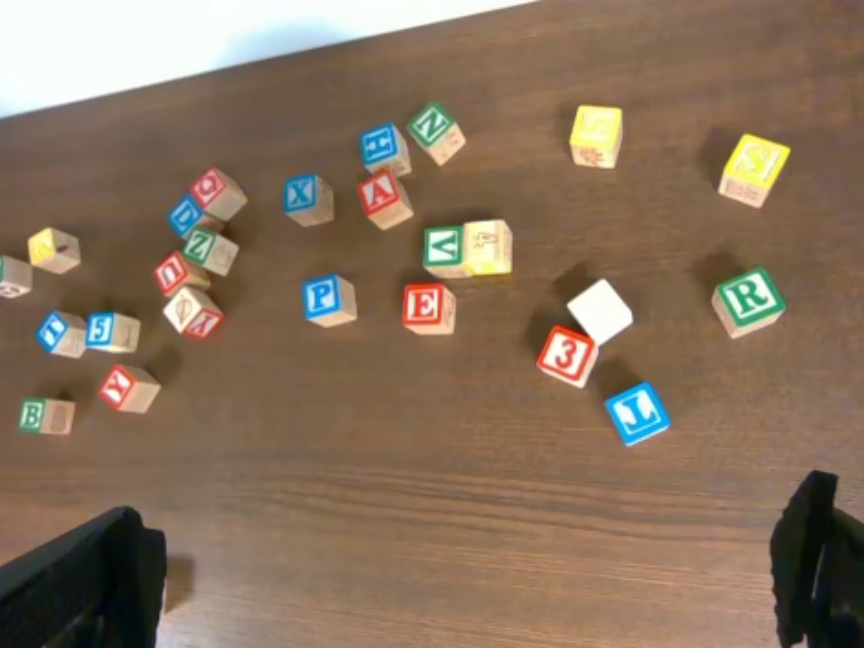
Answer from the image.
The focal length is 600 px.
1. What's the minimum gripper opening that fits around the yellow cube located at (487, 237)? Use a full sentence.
A grasp on the yellow cube located at (487, 237) requires a jaw opening of about 3.4 centimeters.
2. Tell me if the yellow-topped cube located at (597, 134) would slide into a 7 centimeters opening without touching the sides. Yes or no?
yes
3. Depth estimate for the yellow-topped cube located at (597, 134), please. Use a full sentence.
The yellow-topped cube located at (597, 134) is at a depth of 41.9 centimeters.
